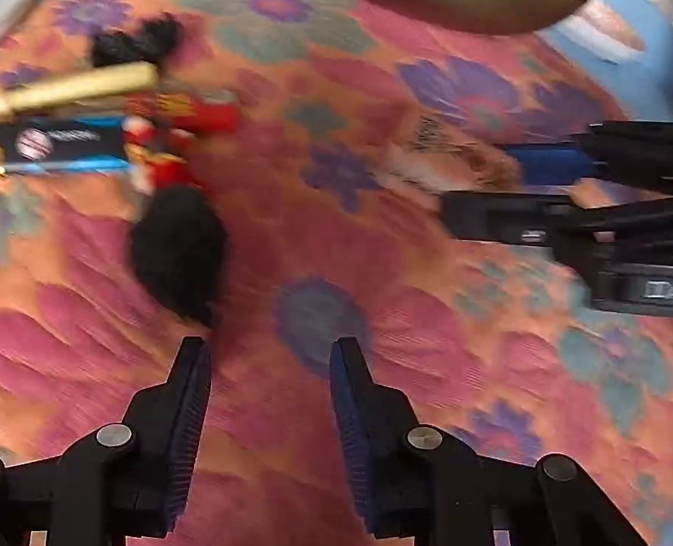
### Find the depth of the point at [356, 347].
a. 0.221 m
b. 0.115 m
b

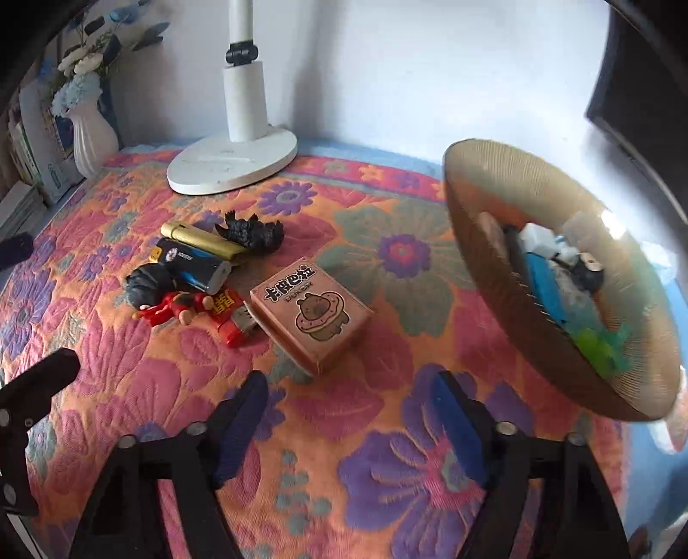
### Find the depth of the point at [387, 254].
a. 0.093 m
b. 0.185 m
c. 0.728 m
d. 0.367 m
b

